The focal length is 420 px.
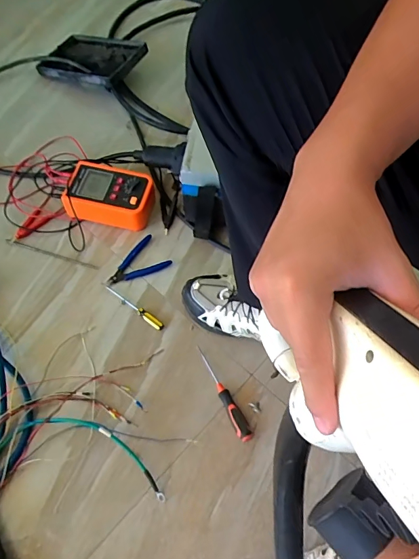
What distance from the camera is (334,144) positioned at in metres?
0.26

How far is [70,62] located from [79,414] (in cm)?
86.2

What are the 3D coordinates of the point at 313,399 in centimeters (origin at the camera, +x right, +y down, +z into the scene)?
(5.6, 6.4, 22.3)

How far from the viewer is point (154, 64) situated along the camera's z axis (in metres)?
1.05

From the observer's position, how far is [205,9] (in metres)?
0.38

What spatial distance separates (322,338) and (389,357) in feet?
0.12

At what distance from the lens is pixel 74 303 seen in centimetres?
76.8

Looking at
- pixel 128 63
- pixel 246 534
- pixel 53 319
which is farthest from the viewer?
pixel 128 63

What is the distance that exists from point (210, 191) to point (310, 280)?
0.52 metres

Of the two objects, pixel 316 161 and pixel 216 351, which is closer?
pixel 316 161

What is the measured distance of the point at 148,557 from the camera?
22.88 inches

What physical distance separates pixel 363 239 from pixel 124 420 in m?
0.55

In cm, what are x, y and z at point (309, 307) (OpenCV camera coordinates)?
(5.2, 1.5, 21.7)

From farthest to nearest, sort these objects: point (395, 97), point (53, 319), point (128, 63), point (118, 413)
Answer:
point (128, 63), point (53, 319), point (118, 413), point (395, 97)

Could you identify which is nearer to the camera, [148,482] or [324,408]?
[324,408]

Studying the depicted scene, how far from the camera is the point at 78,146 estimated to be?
0.95m

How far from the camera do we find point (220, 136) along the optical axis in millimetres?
391

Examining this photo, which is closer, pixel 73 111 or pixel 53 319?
pixel 53 319

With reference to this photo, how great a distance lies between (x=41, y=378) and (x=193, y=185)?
0.41m

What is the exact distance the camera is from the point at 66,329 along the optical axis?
742 mm

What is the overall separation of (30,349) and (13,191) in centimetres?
34.9

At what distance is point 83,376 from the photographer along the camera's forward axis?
0.69 metres

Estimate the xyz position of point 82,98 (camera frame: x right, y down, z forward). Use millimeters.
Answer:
(-308, -440, 1007)
